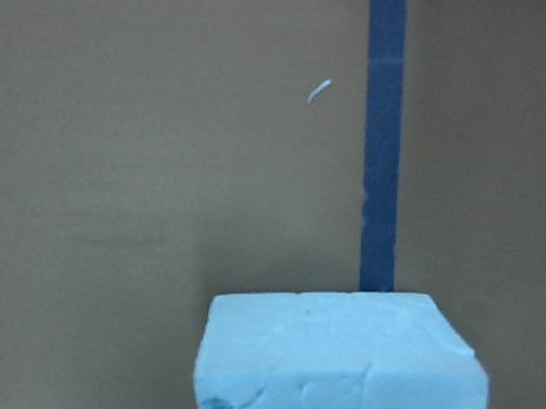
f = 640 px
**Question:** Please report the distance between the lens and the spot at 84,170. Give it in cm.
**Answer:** 17.8 centimeters

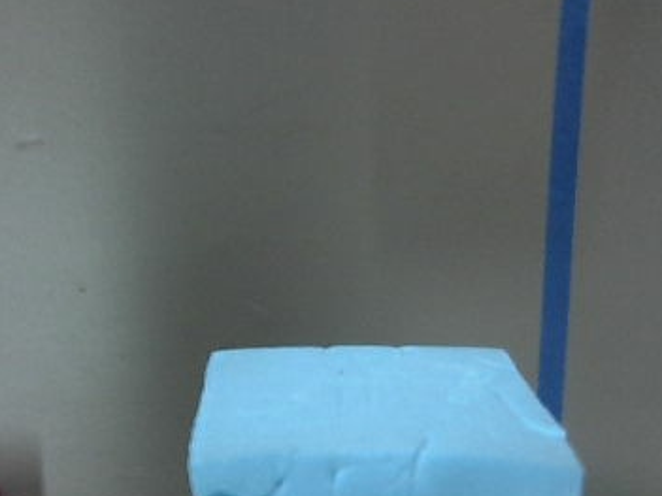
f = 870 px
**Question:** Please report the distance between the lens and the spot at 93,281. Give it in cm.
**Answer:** 31.3 centimeters

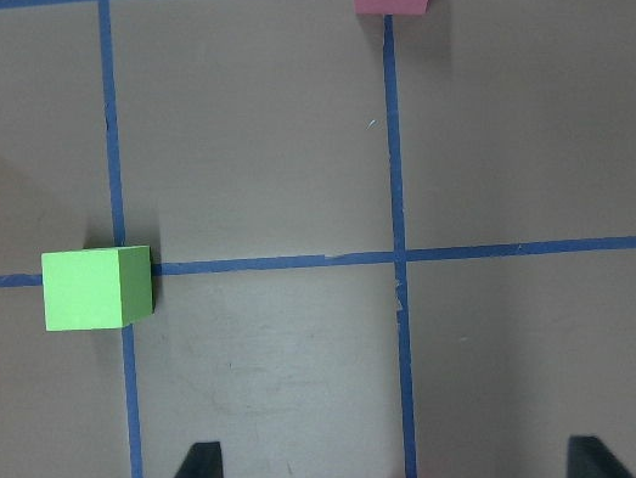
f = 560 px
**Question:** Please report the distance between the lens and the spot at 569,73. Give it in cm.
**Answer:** 46.1 centimeters

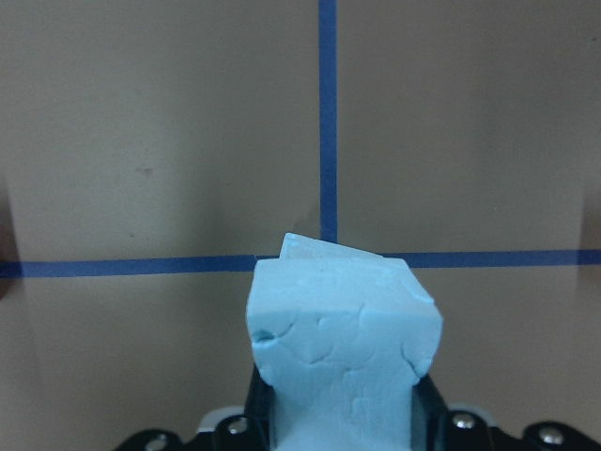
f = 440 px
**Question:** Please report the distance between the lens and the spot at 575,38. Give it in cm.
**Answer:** 24.7 centimeters

